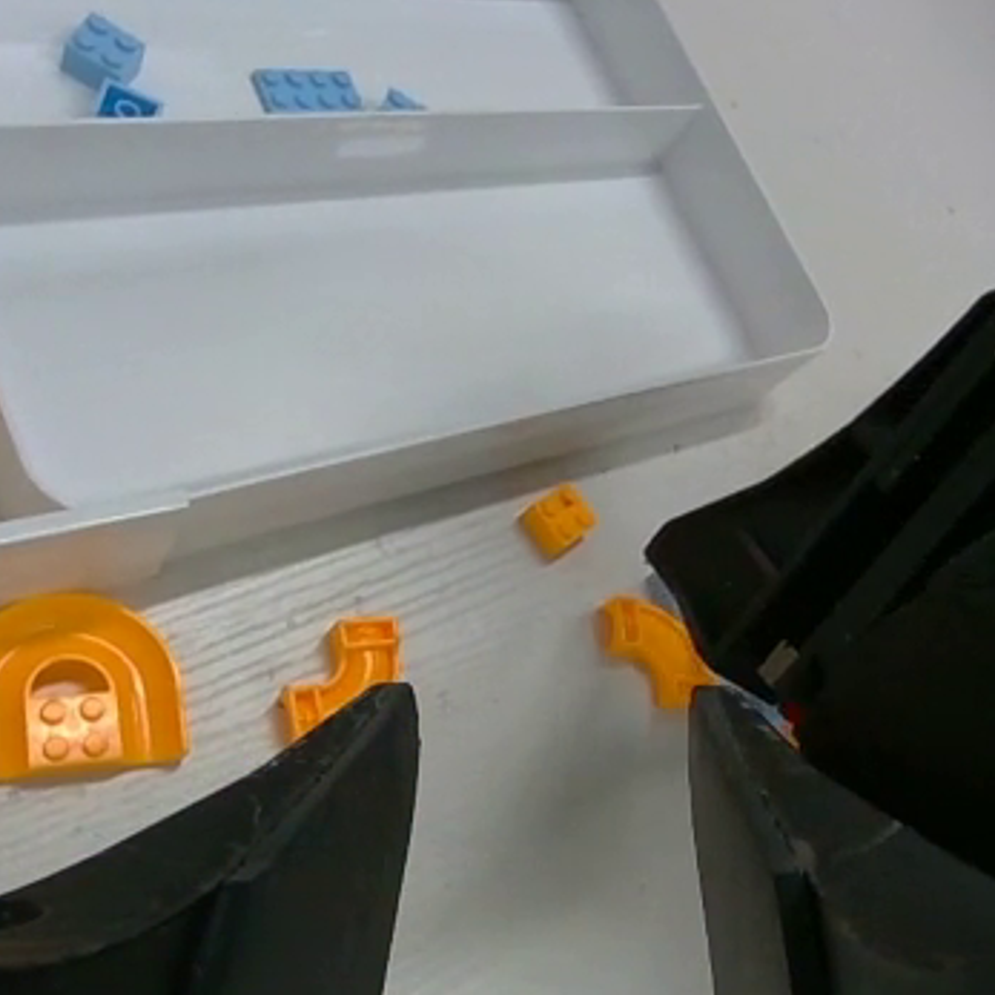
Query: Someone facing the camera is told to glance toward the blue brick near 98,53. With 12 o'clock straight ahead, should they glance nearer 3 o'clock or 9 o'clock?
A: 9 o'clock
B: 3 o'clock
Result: B
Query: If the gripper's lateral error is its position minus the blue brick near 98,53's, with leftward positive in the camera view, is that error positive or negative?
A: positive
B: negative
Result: B
